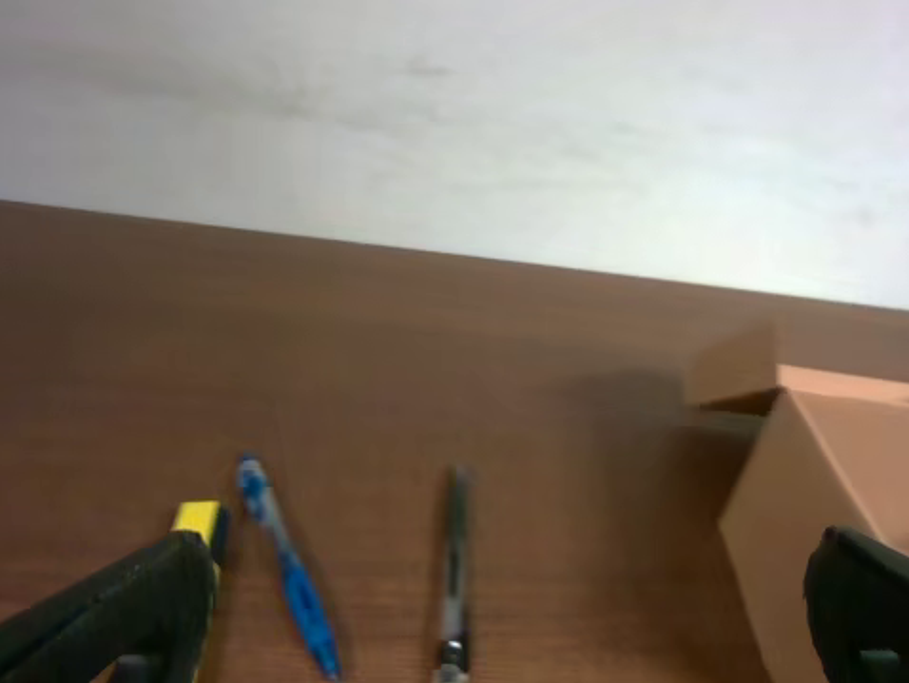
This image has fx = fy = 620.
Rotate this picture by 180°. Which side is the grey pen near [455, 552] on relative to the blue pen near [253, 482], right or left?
Left
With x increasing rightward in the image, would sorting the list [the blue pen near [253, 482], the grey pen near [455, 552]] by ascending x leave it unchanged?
Yes
